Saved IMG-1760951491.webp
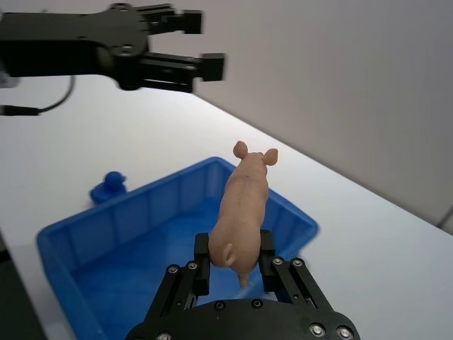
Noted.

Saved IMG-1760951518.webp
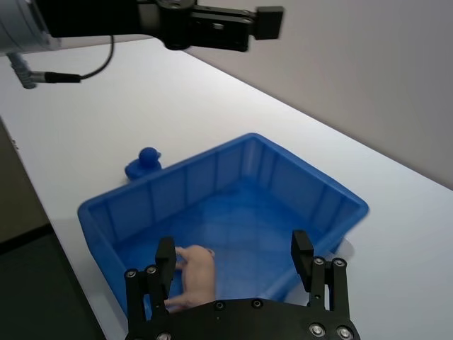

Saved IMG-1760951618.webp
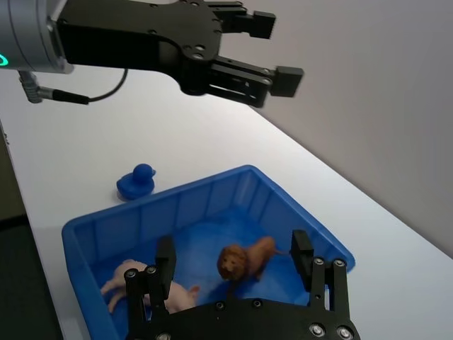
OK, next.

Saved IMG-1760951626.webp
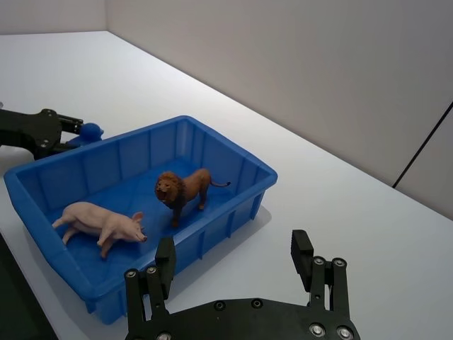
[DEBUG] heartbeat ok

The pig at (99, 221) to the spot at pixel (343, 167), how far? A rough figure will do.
About 42 centimetres apart.
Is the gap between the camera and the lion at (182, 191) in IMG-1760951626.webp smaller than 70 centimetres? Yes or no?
yes
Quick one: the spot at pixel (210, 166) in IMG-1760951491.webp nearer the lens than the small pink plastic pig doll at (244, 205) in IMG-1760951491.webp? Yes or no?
no
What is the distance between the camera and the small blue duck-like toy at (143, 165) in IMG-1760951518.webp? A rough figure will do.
Roughly 38 centimetres from the viewpoint.
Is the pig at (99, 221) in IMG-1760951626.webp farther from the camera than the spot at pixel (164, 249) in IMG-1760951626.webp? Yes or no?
yes
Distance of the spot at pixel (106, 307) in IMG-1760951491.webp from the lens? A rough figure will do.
Its depth is about 28 centimetres.
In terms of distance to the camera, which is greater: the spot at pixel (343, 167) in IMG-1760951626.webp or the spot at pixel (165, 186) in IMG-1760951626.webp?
The more distant is the spot at pixel (343, 167) in IMG-1760951626.webp.
